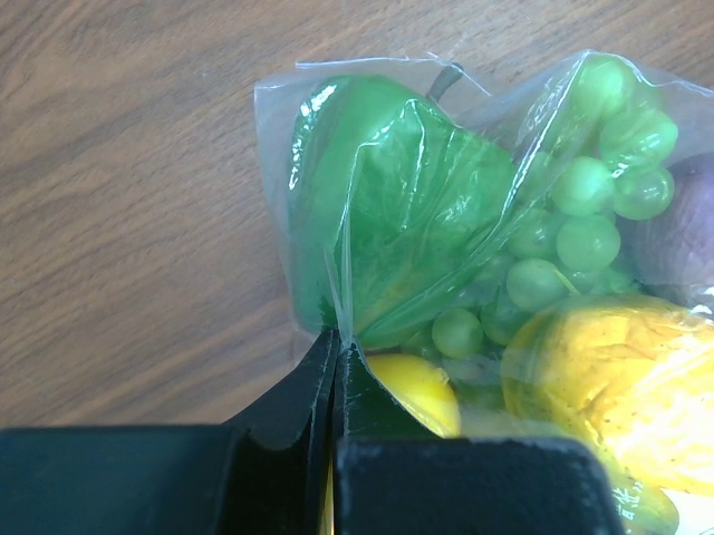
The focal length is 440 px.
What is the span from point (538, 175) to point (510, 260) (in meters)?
0.032

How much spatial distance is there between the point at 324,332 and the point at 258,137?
0.301ft

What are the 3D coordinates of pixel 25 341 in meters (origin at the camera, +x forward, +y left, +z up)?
(0.205, 0.162, -0.034)

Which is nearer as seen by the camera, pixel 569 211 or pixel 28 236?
pixel 569 211

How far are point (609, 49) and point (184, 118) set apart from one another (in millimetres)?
179

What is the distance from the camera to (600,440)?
0.109 meters

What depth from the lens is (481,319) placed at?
166mm

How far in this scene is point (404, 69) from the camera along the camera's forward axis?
0.585 feet

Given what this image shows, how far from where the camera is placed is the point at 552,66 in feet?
0.585

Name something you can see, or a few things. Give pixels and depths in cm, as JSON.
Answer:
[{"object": "green pepper", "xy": [379, 213], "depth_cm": 14.0}]

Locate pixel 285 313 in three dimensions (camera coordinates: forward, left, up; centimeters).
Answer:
(20.3, 3.7, -2.0)

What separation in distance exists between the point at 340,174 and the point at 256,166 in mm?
63

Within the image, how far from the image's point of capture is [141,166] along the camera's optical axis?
186 millimetres

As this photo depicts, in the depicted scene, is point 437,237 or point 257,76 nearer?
point 437,237

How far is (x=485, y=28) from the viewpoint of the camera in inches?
6.89

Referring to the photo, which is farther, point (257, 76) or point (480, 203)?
point (257, 76)

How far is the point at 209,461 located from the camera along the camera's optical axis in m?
0.032

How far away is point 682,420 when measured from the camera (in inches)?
4.15
